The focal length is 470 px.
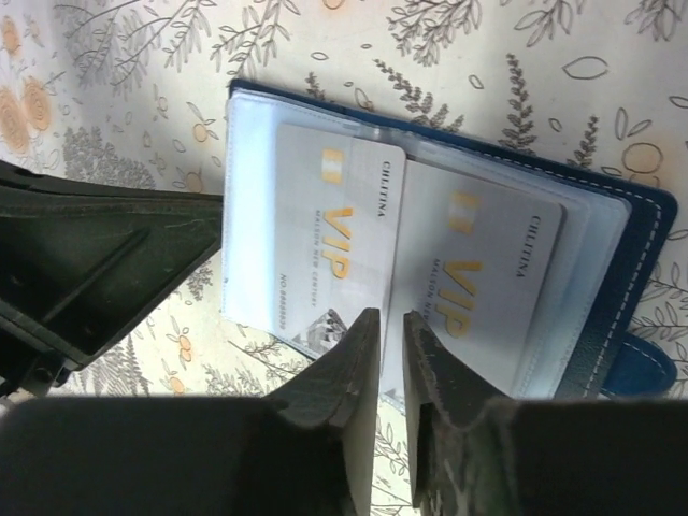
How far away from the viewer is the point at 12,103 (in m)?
0.310

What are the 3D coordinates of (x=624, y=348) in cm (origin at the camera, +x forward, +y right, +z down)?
(12.3, 7.9, 2.6)

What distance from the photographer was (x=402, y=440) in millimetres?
188

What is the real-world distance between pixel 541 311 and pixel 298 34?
123mm

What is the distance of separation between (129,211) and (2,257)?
0.149ft

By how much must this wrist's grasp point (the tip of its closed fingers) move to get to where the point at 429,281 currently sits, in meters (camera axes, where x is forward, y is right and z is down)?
(0.003, 0.013, -0.012)

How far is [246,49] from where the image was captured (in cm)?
18.0

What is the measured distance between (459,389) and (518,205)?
0.067 m

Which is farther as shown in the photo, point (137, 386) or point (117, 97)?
point (137, 386)

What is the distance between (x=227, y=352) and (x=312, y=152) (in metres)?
0.128

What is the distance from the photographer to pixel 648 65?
10.4 cm

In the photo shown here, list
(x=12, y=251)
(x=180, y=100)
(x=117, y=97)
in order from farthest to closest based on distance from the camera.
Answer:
1. (x=117, y=97)
2. (x=180, y=100)
3. (x=12, y=251)

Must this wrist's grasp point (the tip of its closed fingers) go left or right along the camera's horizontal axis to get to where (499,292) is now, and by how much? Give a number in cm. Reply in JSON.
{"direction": "right", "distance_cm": 3.2}

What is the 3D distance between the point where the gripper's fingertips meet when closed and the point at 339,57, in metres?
0.089

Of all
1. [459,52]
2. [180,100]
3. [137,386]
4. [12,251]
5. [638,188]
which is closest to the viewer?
[638,188]

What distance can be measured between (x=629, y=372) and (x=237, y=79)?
173 mm

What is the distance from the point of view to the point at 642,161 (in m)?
0.110

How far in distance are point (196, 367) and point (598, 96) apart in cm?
23.8

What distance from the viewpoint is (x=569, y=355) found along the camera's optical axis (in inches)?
5.16

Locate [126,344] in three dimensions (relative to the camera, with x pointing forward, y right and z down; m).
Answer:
(0.315, -0.140, 0.056)

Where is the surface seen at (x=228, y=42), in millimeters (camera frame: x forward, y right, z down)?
(185, -44, -83)

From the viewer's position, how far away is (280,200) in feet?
0.587

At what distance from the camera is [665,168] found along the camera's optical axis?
0.351ft

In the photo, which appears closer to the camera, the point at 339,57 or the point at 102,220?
the point at 339,57

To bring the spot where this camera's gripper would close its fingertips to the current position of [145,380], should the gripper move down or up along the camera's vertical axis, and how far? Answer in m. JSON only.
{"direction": "down", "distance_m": 0.059}

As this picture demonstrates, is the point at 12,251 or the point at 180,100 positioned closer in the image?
the point at 12,251

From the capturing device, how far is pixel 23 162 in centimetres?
32.7
